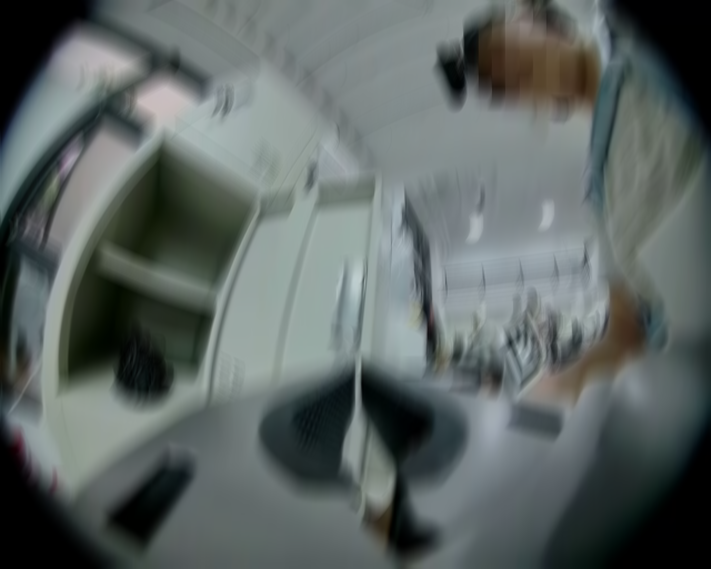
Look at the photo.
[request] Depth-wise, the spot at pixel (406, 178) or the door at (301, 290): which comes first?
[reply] the door at (301, 290)
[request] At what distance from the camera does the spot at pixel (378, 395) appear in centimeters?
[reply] 8.9 centimeters
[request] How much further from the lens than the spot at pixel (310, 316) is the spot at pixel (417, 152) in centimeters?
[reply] 114.0 centimeters
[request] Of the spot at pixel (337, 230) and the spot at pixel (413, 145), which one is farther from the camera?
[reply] the spot at pixel (413, 145)
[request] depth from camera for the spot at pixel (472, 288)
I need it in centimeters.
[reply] 498.4 centimeters
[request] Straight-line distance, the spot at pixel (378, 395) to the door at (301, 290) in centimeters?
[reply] 16.1 centimeters
